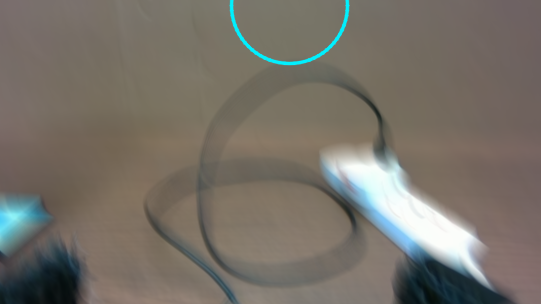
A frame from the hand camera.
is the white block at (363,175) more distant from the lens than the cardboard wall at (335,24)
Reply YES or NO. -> NO
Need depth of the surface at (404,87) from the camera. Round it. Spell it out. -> Fifty-nine centimetres
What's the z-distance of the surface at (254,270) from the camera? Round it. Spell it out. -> Thirty-three centimetres
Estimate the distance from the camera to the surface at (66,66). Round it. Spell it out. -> Sixty-one centimetres
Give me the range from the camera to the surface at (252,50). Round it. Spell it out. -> Fifty-eight centimetres
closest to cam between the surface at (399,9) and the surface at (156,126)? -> The surface at (399,9)
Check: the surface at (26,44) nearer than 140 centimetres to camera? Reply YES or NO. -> YES
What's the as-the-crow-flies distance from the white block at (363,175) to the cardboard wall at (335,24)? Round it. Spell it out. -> Twenty-nine centimetres
